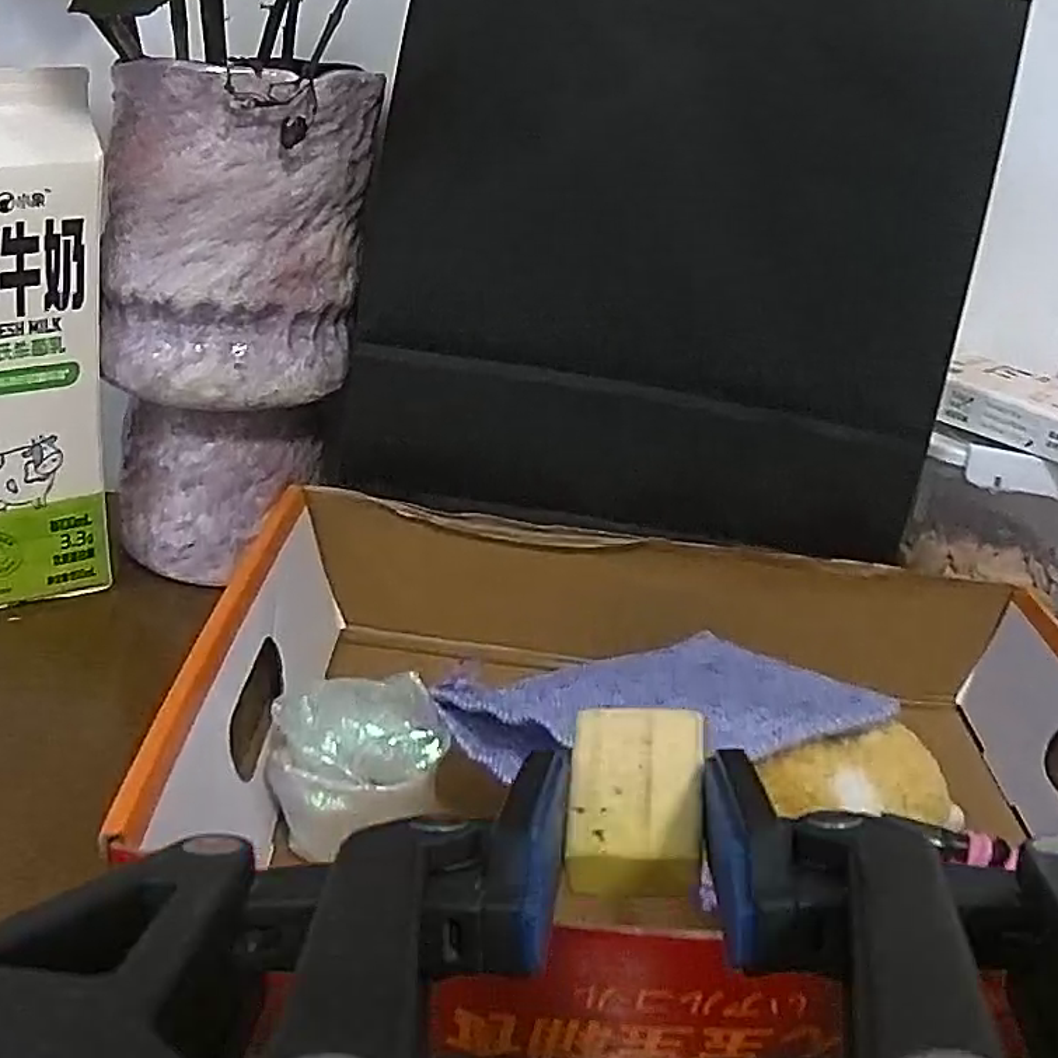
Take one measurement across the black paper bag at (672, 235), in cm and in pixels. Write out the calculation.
Real span ≈ 25.0 cm
Edges: (373, 172), (966, 297)
Apparent span = √((966 - 373)² + (297 - 172)²) = 606 px
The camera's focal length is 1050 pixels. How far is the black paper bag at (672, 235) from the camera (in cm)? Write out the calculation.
Distance = focal length × real span / apparent span = 1050 × 25.0 / 606 = 43.3 cm
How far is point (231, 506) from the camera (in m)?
0.451
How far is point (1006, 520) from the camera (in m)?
0.485
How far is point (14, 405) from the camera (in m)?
0.377
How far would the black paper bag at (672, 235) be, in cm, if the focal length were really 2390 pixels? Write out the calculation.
Distance = focal length × real span / apparent span = 2390 × 25.0 / 606 = 98.6 cm
